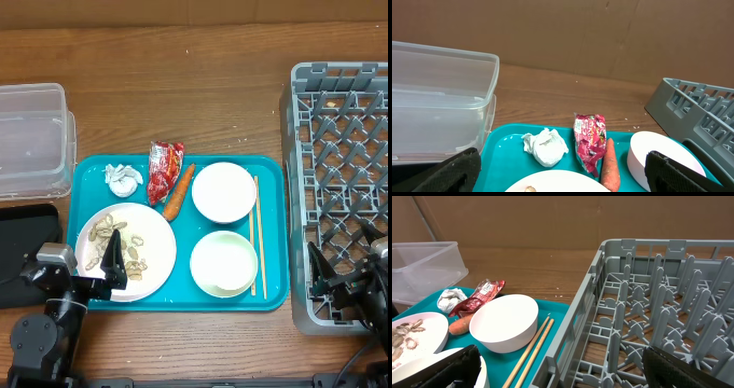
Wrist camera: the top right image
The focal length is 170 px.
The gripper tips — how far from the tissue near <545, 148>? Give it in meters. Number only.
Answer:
0.191
